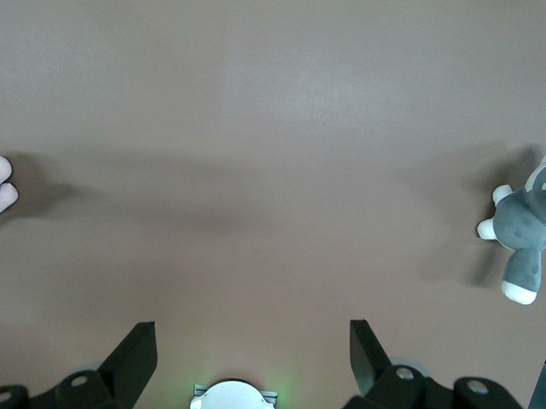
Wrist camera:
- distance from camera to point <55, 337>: 689 millimetres
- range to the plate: not visible
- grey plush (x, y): <520, 235>
